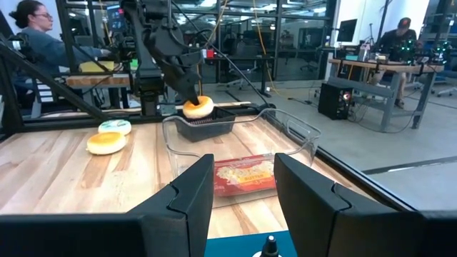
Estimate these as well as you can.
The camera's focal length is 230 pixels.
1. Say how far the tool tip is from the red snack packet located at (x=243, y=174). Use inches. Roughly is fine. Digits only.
12
